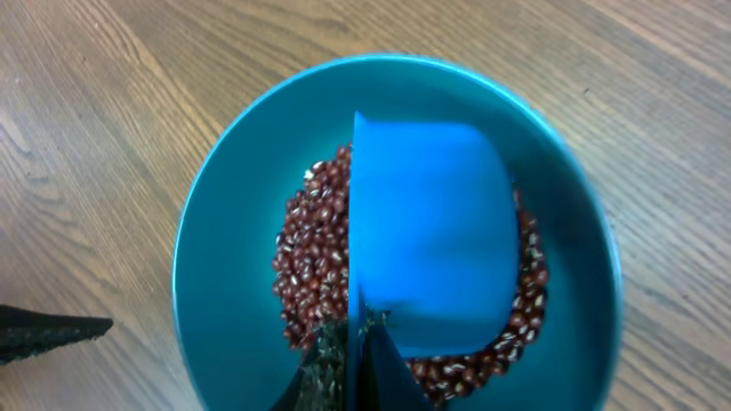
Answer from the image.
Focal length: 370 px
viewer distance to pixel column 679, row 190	187 mm
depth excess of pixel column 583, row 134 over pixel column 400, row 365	135 mm
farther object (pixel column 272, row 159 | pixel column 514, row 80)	pixel column 514, row 80
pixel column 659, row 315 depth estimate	185 mm
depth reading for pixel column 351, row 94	159 mm
